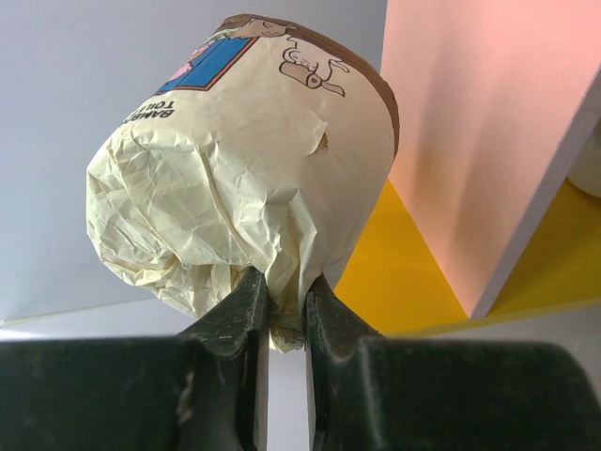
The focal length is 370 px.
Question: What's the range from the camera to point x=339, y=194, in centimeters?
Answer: 12.7 cm

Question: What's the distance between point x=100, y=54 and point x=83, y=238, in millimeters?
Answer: 237 mm

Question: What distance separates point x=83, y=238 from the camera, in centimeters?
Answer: 48.4 cm

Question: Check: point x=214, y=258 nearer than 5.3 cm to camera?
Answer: no

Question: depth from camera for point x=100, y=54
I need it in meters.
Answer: 0.368 m

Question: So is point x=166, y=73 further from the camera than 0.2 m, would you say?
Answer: yes

